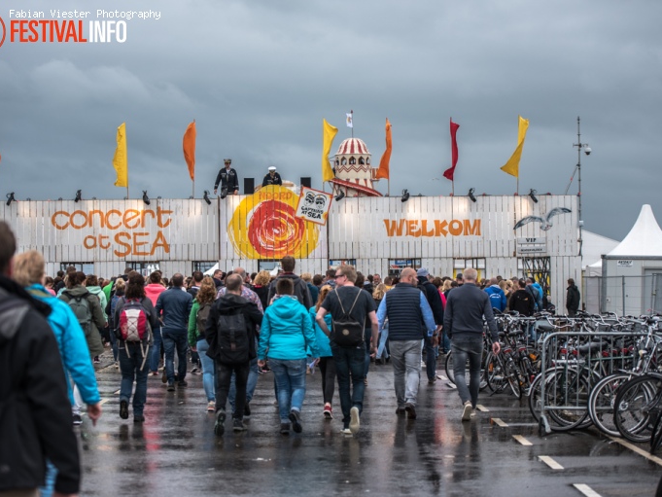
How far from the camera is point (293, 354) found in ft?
42.4

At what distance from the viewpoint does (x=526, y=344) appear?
694 inches

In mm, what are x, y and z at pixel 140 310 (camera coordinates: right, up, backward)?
(-2383, -778, -13630)

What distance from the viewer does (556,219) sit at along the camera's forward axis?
43761mm

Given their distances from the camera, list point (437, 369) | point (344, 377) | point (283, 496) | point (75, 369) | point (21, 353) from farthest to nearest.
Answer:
point (437, 369) → point (344, 377) → point (283, 496) → point (75, 369) → point (21, 353)

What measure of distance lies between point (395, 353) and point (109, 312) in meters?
10.4

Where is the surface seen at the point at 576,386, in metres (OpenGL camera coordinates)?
(2.92, -1.64, -12.98)

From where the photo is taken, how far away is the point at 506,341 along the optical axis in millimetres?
17695

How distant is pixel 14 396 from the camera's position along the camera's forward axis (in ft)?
14.8

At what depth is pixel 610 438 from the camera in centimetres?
1227

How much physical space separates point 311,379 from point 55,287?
23.6 feet

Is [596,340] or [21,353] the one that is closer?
[21,353]

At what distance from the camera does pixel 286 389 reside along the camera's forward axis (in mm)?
13066

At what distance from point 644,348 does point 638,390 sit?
64.1 inches

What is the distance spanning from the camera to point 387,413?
49.1 ft

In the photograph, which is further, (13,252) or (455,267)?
(455,267)

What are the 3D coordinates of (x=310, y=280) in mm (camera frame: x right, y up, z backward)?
(-409, -642, -21841)

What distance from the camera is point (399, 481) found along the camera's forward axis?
386 inches

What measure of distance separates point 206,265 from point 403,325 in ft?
98.7

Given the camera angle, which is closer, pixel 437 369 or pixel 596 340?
pixel 596 340

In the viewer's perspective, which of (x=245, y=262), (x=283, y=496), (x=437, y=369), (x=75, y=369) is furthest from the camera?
(x=245, y=262)

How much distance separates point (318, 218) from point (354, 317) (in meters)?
20.1

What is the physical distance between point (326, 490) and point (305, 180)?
138ft
